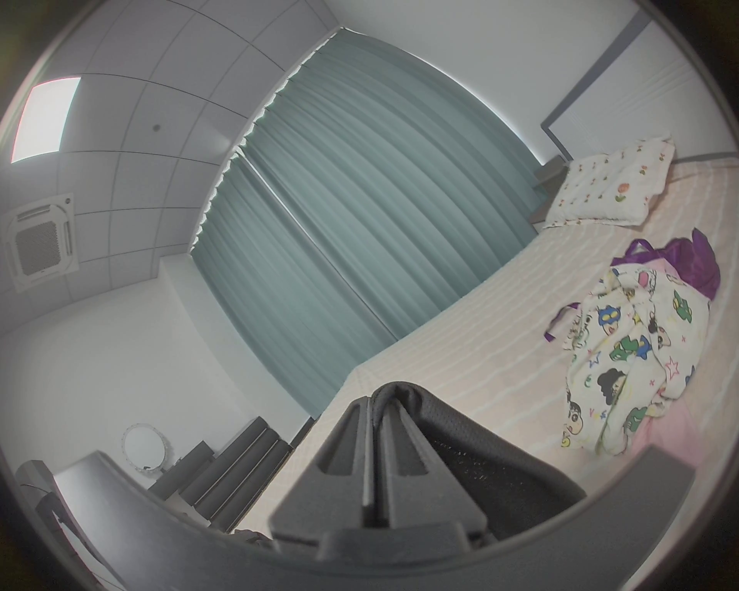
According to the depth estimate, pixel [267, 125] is 1.45 m from the camera.
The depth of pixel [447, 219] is 1.29 m.
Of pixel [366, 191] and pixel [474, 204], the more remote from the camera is pixel [366, 191].
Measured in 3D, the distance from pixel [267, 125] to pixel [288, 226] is 1.12 m.
